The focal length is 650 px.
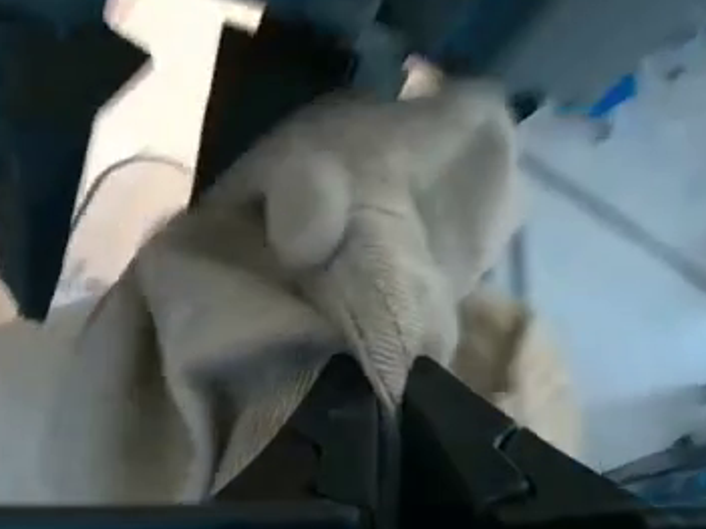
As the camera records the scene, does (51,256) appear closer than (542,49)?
No

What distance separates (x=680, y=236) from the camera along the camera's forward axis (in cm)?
318.6

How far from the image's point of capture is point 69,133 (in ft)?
0.36

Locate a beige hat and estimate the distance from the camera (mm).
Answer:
(332,276), 107 mm

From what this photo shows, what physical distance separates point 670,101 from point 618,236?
143.4 centimetres

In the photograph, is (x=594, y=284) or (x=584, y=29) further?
(x=594, y=284)

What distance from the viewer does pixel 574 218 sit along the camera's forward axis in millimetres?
2605

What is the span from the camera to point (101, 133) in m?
0.37

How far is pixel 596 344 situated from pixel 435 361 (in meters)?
2.41

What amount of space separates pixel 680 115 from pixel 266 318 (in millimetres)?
4227

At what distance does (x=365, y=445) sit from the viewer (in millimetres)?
72

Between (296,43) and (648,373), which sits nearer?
(296,43)

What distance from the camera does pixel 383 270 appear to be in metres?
0.10

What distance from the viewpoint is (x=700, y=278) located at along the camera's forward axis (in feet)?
10.37

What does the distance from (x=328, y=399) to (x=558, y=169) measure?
2.75 m

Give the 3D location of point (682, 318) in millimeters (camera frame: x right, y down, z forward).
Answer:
(1419, 234, 2877)

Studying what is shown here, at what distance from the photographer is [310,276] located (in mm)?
110

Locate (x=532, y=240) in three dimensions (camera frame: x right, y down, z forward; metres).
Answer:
(0.630, -0.086, 2.344)
